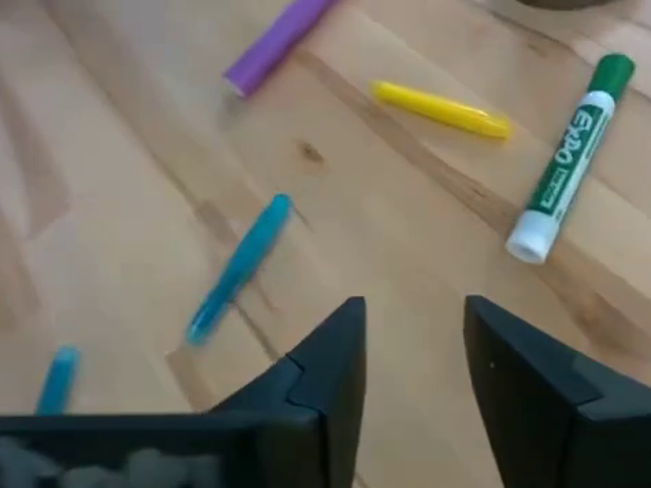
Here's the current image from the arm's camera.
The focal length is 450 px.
Measuring horizontal pixel position from the image's left edge, is the green marker near [535, 233] nearer to that edge than the purple marker near [244, 74]?

no

Camera's view: is rightward or leftward the way to push the green marker near [535, 233] so it ends up touching the purple marker near [244, 74]?

leftward

From the camera's view, which way, right or left, would the gripper need to slide to meet the blue marker near [256, 241]?

left

Looking from the bottom of the picture upward, is the green marker near [535, 233] seen earlier than the purple marker near [244, 74]?

yes

